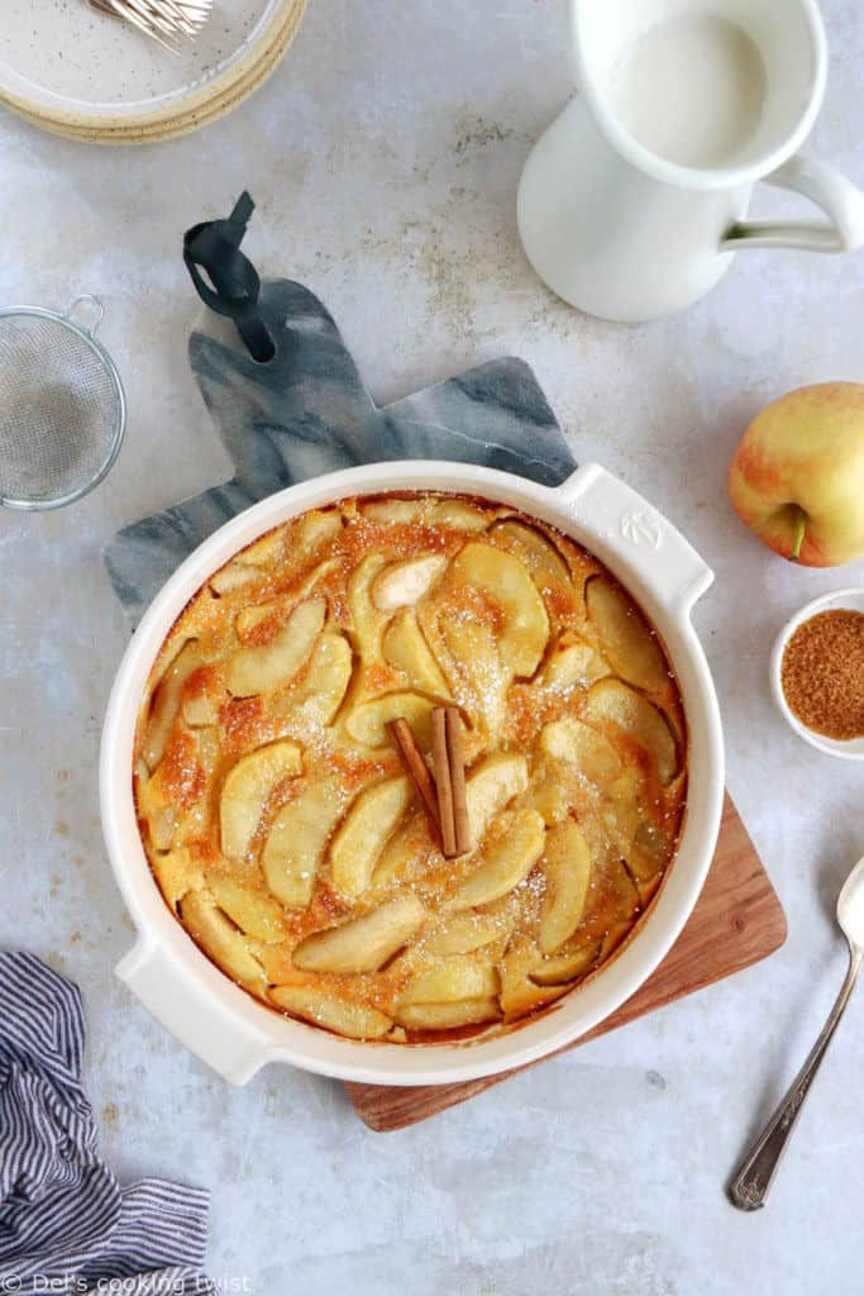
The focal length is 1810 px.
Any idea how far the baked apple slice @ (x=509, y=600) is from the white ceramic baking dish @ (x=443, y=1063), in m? about 0.216 m
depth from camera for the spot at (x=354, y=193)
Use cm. about 93.0 cm
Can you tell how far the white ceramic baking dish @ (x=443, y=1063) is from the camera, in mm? about 831 mm
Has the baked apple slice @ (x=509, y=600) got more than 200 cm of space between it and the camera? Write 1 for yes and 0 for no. 0
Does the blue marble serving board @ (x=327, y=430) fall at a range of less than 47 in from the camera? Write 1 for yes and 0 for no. 1
